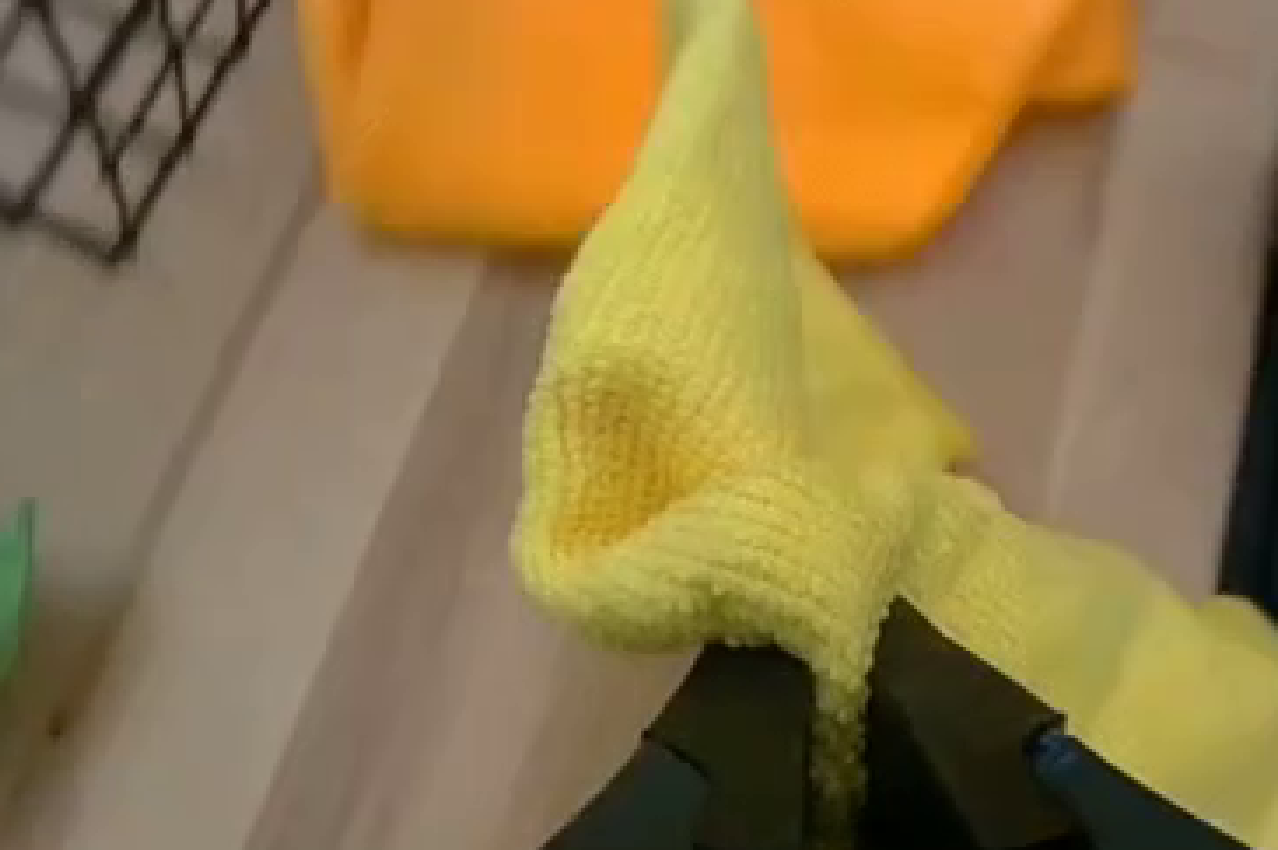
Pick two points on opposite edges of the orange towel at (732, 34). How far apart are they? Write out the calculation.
Physical size ≈ 20.9 cm
Edge pixels: (302, 34), (1132, 34)
Size in the image = 1132 − 302 = 830 px
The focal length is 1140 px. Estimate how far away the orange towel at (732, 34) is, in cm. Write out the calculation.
Distance from the camera = focal length × physical size / size in the image = 1140 × 20.9 / 830 = 28.7 cm
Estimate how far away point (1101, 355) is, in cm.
28.4
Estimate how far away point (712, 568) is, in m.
0.09
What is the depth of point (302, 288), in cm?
26.4
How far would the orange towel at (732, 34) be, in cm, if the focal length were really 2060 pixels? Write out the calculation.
Distance from the camera = focal length × physical size / size in the image = 2060 × 20.9 / 830 = 51.9 cm
